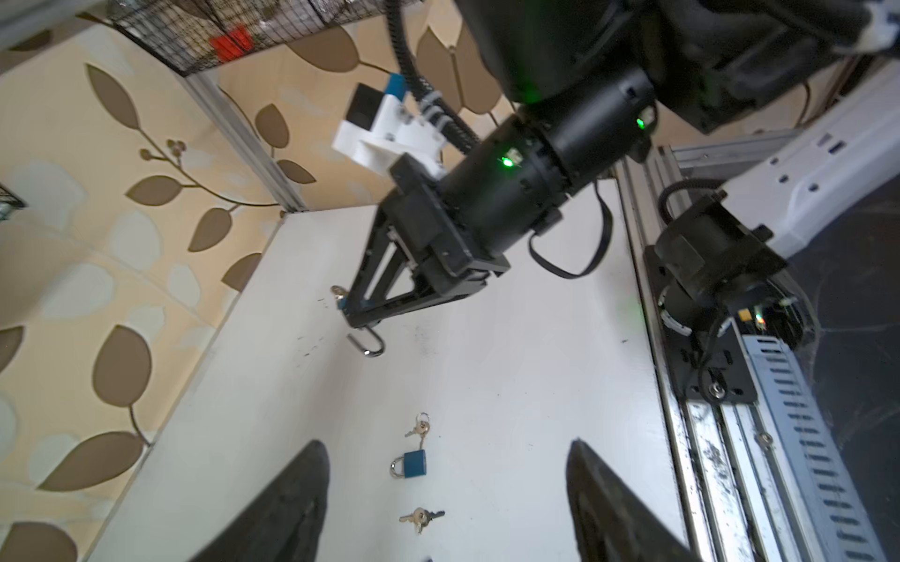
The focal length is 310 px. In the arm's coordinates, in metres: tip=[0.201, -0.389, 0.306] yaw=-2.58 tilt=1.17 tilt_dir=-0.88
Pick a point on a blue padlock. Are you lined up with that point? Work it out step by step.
Blue padlock: at (414, 459)
Where the gripper would land, going straight down: (530, 528)
Offset right in the picture ≈ -0.122 m
Offset up in the picture ≈ 0.062 m
Picture right, in the arm's axes = (cos(yaw), sin(yaw)) = (cos(-2.58), sin(-2.58)) = (-0.846, -0.533)
Picture up, in the arm's axes = (-sin(yaw), cos(yaw)) = (0.533, -0.846)
Move = offset right * picture right + offset up * picture up = -0.122 * (-0.846, -0.533) + 0.062 * (0.533, -0.846) = (0.136, 0.013) m
Target = tip + move = (0.201, -0.389) + (0.136, 0.013) = (0.337, -0.376) m
Distance to move = sqrt(0.136^2 + 0.013^2) = 0.137 m
Lined up (within 0.02 m)? 0.137 >= 0.02, so no
